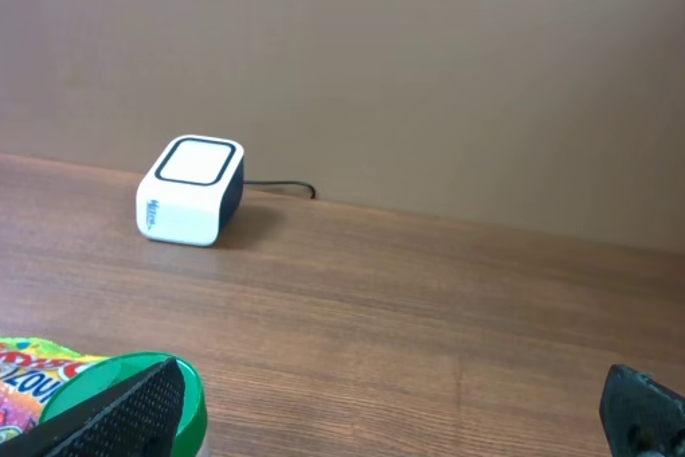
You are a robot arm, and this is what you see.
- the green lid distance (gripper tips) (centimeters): 17.8
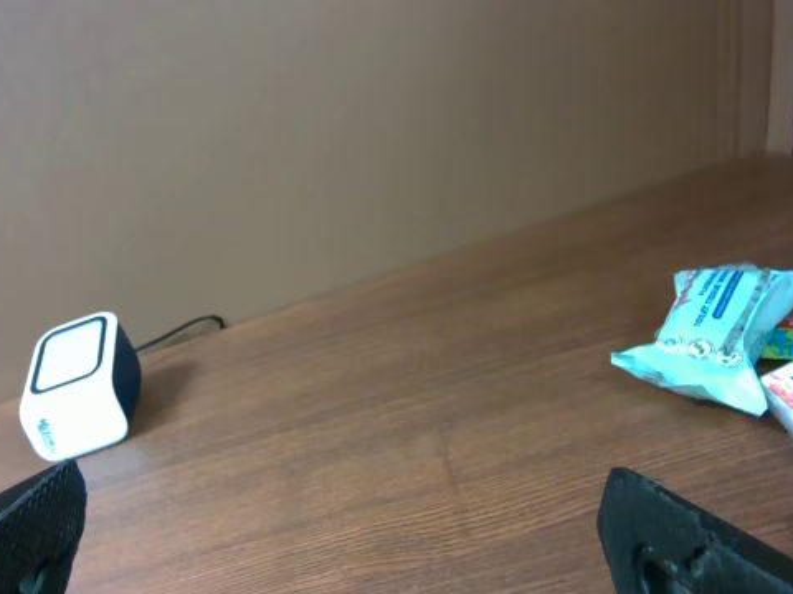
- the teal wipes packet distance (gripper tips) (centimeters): 33.8
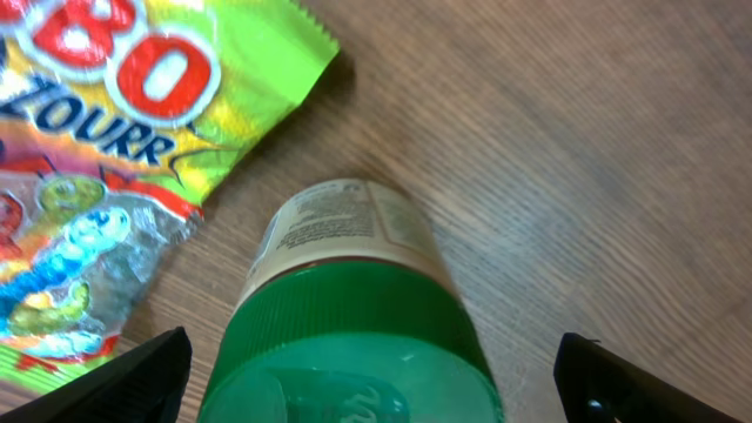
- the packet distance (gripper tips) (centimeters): 8.7
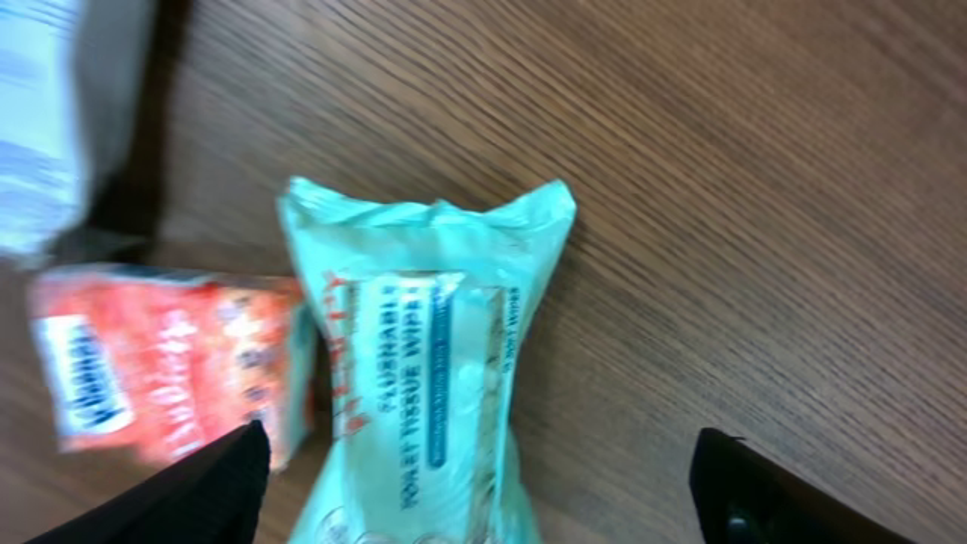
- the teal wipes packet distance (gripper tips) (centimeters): 4.8
